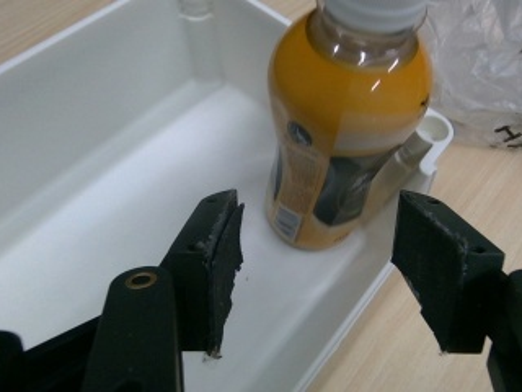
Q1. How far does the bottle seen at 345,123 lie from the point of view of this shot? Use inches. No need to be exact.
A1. 4in.

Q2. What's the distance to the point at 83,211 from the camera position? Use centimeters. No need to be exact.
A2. 24cm.

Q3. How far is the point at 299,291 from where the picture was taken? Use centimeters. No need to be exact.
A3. 21cm.

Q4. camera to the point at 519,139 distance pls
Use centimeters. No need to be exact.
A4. 25cm.

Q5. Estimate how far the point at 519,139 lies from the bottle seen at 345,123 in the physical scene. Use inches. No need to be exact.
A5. 8in.

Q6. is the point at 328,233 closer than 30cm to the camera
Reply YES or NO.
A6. YES.

